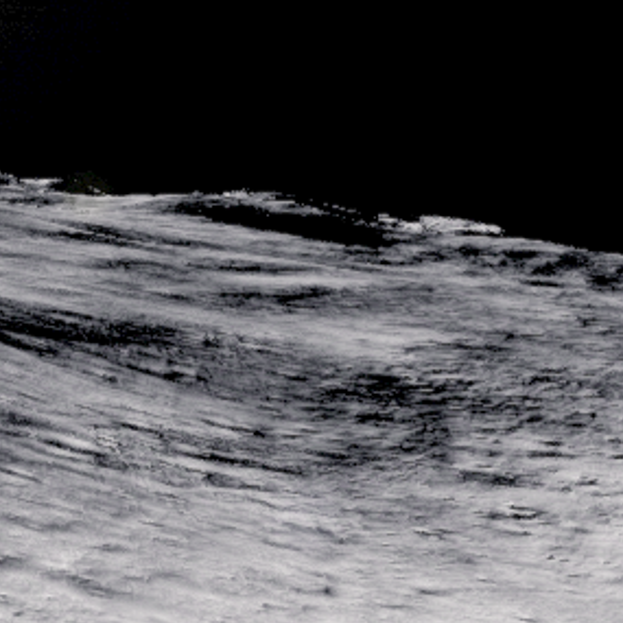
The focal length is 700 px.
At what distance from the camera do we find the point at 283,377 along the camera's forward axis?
3618 centimetres

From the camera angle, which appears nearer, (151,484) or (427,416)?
(151,484)

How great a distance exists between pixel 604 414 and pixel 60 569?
124 ft

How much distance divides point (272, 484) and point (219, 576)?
349 inches

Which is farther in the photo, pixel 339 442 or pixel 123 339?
pixel 123 339

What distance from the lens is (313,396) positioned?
1336 inches

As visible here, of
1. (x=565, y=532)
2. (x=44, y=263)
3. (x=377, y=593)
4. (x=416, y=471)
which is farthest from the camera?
(x=44, y=263)

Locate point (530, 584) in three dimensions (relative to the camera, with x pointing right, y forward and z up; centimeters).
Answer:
(471, 1663, -616)

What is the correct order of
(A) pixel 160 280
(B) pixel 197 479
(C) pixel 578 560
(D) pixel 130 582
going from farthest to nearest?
(A) pixel 160 280
(C) pixel 578 560
(B) pixel 197 479
(D) pixel 130 582

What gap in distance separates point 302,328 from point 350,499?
107ft

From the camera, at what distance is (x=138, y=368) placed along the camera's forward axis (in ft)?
98.9

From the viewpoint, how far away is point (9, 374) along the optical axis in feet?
72.5

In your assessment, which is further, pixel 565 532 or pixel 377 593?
pixel 565 532

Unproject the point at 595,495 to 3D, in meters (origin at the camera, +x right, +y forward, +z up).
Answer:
(9.92, 27.43, -6.73)

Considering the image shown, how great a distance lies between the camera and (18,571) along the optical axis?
857 centimetres

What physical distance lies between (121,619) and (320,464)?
634 inches

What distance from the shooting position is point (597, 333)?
241 ft

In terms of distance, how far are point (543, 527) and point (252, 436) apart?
31.8ft

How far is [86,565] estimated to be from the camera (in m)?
9.71

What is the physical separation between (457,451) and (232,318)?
2478 cm

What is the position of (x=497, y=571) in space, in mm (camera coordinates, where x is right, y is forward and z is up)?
(4128, 17096, -6077)

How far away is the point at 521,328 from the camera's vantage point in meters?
69.6

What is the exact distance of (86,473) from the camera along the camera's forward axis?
1511 centimetres
